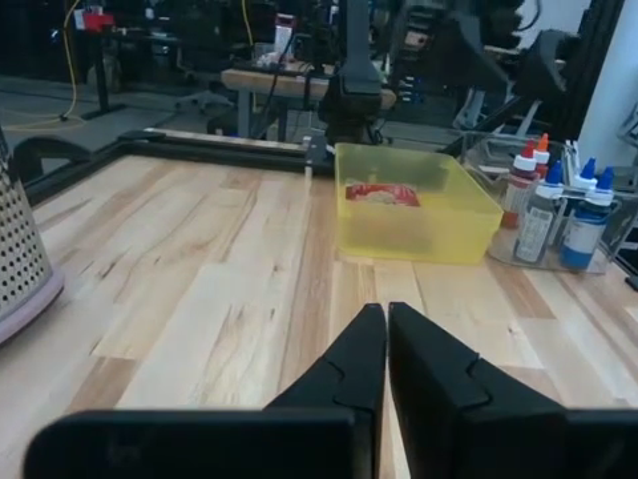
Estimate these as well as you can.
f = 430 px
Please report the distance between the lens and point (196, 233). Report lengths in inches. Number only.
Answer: 20.0
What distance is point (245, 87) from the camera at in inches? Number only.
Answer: 73.9
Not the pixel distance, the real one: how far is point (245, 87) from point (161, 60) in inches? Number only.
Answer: 112.2
